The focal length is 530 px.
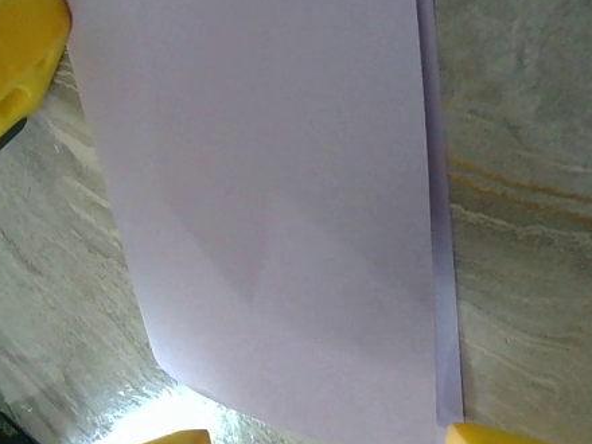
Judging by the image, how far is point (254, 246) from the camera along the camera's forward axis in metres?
0.119

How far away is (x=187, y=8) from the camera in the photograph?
104mm

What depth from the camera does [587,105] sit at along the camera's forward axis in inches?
2.54

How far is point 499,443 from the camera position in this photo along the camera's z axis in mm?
77

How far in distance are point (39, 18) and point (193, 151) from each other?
1.75 inches

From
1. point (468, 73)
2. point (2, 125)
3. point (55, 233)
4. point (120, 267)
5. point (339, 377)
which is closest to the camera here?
point (468, 73)

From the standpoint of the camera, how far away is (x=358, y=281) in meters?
0.102

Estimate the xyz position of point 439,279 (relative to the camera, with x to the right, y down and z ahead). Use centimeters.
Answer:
(2.5, 1.0, 8.9)

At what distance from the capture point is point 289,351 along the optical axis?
0.413ft

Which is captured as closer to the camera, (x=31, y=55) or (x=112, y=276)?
(x=31, y=55)

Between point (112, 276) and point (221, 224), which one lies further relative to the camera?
point (112, 276)

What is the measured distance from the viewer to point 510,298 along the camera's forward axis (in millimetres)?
82

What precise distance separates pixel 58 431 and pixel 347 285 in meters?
0.270

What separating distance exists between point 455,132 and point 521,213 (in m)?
0.015

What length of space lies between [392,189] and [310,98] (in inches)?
0.84

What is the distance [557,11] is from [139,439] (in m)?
0.219

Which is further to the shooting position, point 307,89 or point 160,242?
point 160,242

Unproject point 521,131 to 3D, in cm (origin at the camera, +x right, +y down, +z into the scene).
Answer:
(3.1, -1.2, 7.1)

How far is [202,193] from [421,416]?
2.72 inches

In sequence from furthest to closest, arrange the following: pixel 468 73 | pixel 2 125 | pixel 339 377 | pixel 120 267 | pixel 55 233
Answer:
pixel 55 233 → pixel 120 267 → pixel 2 125 → pixel 339 377 → pixel 468 73

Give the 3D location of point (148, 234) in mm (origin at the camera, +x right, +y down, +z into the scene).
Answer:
(-40, 4, 147)

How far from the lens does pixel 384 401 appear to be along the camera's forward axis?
0.111 meters

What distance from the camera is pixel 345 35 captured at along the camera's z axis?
83 mm
